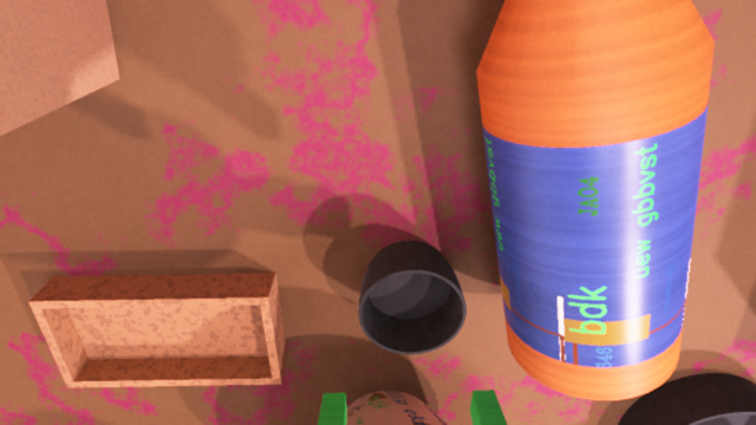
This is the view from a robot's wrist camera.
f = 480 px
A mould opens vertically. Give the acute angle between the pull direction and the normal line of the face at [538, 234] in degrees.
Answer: 47
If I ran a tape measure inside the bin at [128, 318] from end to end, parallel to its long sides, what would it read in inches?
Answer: 3.4
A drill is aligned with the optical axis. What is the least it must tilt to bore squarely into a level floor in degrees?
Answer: 28
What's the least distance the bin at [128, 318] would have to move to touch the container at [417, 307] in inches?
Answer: 1.4
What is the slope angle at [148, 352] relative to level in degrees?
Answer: 2
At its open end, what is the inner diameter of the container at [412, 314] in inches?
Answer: 1.5
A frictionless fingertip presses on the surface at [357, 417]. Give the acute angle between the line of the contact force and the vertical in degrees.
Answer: 58
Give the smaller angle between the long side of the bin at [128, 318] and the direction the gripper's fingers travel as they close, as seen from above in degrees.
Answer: 1
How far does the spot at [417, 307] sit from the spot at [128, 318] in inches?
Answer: 4.9
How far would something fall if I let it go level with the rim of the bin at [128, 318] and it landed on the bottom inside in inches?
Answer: 0.5
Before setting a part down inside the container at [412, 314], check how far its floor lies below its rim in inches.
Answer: 0.7
